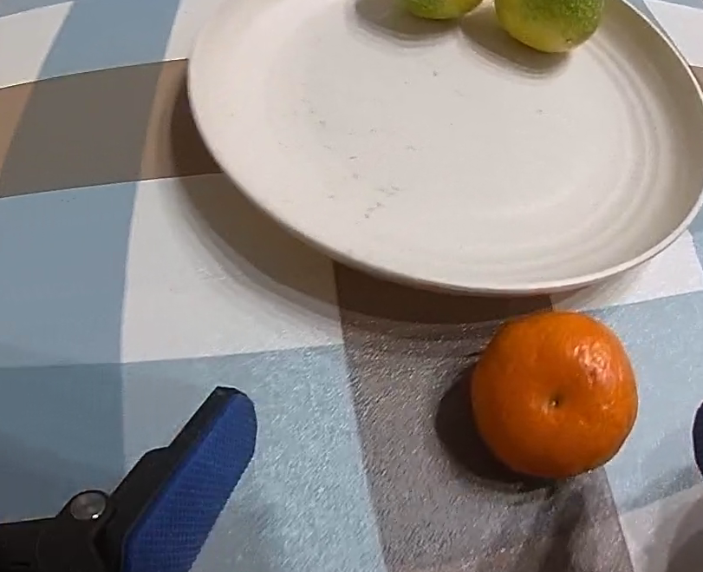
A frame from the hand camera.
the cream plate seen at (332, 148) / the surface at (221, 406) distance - 10.5 centimetres
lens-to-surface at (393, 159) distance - 18.0 centimetres
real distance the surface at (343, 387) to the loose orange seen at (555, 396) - 5.9 centimetres
